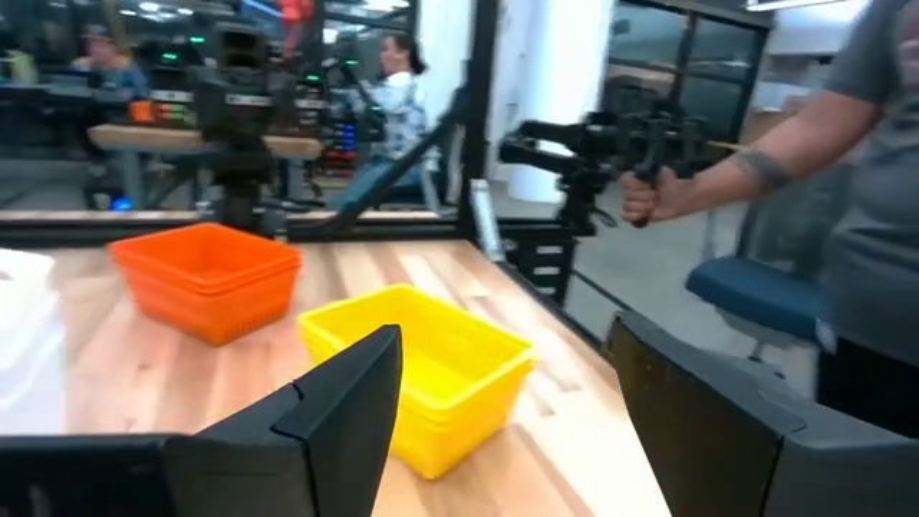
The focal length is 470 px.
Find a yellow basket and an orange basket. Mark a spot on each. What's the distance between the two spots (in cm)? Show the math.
Yellow basket: at (467, 366), depth ≈ 40.0 cm
Orange basket: at (227, 279), depth ≈ 40.9 cm
Difference across the image ≈ 22.5 cm
Depth difference = 40.9 − 40.0 = 0.9 cm
Total distance = √(difference across the image² + depth difference²) = √(22.5² + 0.9²) = 22.5 cm
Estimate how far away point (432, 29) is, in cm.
491.9
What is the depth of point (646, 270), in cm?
343.1
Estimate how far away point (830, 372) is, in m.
0.76
